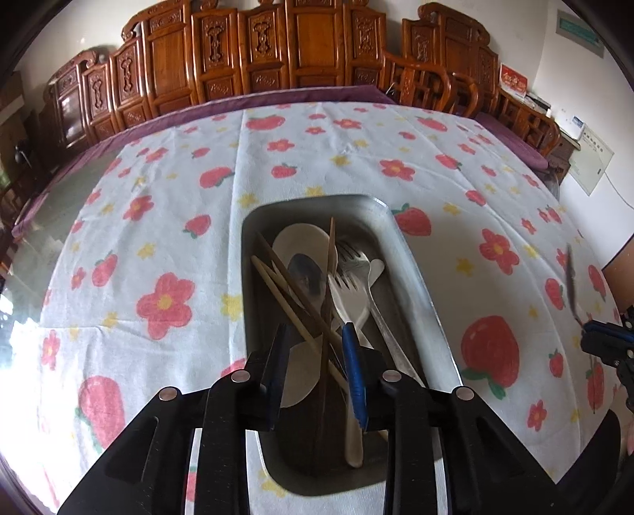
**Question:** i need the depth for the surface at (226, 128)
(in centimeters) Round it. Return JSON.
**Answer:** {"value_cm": 40}

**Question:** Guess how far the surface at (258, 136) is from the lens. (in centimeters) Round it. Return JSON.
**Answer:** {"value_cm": 37}

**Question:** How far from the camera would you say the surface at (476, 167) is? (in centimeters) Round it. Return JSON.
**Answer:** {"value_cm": 36}

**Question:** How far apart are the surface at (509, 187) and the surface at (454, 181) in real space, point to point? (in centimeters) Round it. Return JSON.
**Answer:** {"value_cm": 15}

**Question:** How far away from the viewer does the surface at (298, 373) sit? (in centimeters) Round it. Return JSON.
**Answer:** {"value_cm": 16}

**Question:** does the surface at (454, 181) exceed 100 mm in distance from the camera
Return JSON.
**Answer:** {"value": true}

